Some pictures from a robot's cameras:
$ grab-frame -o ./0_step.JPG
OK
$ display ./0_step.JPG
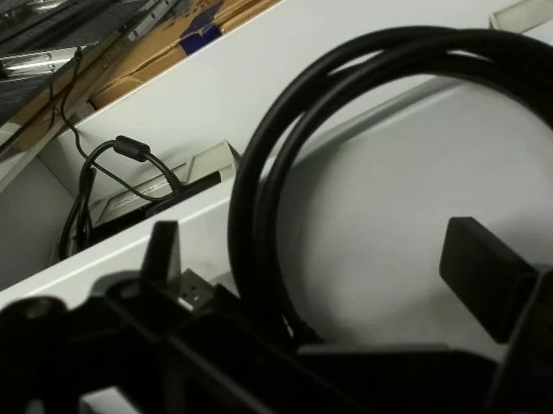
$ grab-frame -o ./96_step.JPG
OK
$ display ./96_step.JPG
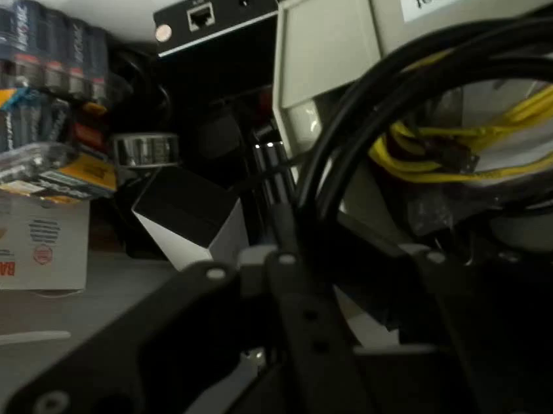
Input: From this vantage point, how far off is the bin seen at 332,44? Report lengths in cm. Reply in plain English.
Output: The depth of the bin seen at 332,44 is 31.1 centimeters.
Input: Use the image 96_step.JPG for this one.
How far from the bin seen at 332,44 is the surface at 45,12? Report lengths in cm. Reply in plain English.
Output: A string stretched from the surface at 45,12 to the bin seen at 332,44 would measure 18.7 centimeters.
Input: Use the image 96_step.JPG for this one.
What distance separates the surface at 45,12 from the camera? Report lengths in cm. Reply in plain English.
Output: The distance between the lens and the surface at 45,12 is 30.5 centimeters.
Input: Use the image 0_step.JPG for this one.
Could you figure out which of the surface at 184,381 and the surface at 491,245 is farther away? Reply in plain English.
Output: Comparing the surface at 491,245 and the surface at 184,381, the more distant object is the surface at 491,245.
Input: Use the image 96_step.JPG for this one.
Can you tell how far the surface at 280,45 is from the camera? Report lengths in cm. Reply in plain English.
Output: The surface at 280,45 has a depth from the camera of 31.3 centimeters.
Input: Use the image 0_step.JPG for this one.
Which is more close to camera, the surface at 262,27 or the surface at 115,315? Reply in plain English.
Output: Of the surface at 115,315 and the surface at 262,27, the one nearer the lens is the surface at 115,315.
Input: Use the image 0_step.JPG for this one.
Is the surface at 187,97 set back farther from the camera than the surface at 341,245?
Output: Yes.
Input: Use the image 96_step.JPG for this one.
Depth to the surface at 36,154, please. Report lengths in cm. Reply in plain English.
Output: From where the picture was taken, the surface at 36,154 is about 28.0 centimeters away.
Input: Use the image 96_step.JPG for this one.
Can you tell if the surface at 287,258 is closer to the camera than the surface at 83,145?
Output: Yes.
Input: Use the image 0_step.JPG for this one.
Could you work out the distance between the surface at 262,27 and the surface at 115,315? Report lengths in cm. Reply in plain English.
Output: The estimated distance from the surface at 115,315 to the surface at 262,27 is 42.6 centimeters.
